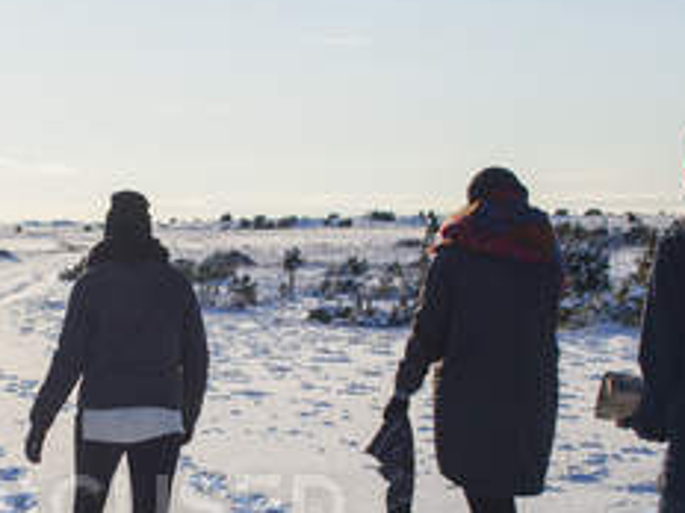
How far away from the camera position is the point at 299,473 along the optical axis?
342 inches

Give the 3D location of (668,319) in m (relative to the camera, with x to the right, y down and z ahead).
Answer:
(1.00, 0.21, 3.84)

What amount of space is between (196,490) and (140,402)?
334cm

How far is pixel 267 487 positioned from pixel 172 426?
346 centimetres

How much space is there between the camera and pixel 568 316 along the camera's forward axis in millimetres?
20046

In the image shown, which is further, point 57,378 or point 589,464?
point 589,464

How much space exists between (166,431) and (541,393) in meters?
1.62

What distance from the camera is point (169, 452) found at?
189 inches

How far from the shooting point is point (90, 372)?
477cm

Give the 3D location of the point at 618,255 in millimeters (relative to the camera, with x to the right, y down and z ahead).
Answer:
(6629, 45, 29974)

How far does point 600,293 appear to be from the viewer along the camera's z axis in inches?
888

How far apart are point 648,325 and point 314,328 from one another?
1600 cm

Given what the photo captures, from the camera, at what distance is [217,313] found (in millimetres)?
22371

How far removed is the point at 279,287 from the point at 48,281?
8087mm

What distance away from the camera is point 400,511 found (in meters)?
5.09

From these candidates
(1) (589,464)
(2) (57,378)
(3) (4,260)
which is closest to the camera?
(2) (57,378)

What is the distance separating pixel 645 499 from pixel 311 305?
15269 mm

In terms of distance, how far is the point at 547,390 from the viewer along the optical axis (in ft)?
16.8

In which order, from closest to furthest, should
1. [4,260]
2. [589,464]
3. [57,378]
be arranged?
[57,378], [589,464], [4,260]

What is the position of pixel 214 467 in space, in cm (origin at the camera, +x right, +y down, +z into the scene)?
(-100, 166, 873)

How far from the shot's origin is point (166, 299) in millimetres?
4834

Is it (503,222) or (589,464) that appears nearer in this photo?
(503,222)
